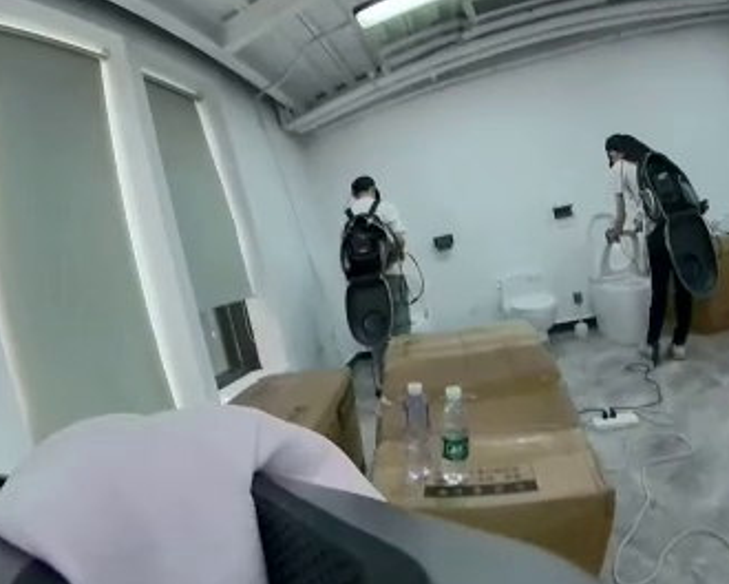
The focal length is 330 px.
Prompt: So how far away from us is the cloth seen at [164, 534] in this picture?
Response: 6.6 cm

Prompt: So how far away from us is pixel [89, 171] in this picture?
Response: 115.3 cm

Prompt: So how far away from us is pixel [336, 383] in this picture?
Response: 135.4 cm

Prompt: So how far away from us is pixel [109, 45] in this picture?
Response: 126.9 cm

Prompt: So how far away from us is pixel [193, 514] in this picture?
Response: 7.3 cm

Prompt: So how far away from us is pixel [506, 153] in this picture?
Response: 304.8 cm

